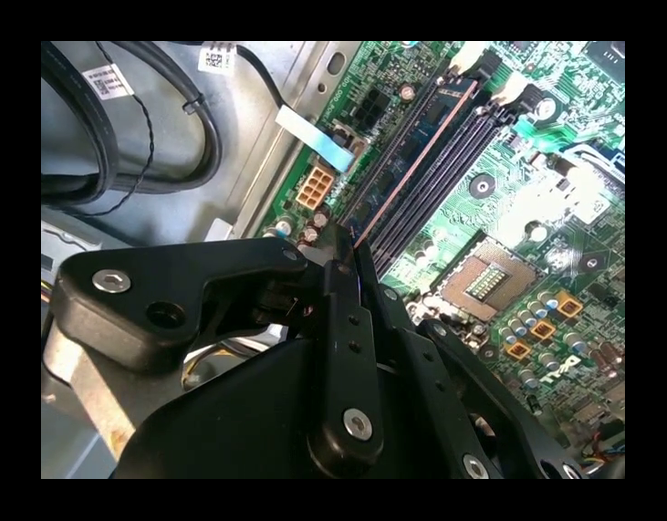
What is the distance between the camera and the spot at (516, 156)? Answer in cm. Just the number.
16
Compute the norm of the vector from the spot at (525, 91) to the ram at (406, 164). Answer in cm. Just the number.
5
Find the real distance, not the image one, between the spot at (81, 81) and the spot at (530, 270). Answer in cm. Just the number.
22
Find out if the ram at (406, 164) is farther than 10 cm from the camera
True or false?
True.
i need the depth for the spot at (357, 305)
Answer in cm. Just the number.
10
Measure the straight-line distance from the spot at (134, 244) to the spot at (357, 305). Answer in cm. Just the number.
16
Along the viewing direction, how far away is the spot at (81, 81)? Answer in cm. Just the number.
14
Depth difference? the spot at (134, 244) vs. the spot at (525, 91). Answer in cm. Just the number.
7
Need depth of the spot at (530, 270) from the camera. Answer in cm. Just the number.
19
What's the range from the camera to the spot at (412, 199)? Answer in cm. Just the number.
17
